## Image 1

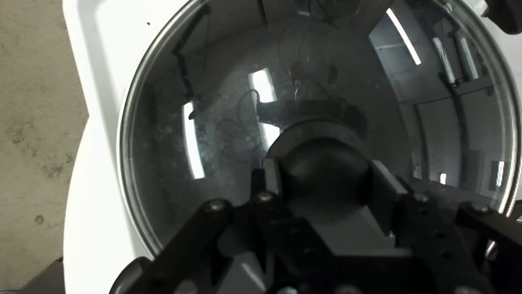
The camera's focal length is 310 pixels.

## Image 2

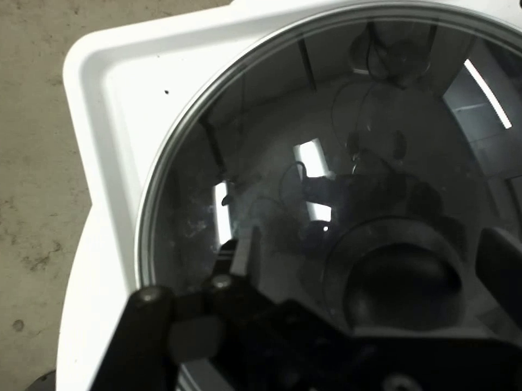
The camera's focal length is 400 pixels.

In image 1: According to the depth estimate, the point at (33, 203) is 1.163 m from the camera.
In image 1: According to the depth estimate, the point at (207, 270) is 0.099 m from the camera.
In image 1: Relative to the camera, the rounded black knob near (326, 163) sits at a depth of 0.150 m.
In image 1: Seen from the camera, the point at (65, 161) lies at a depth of 1.128 m.
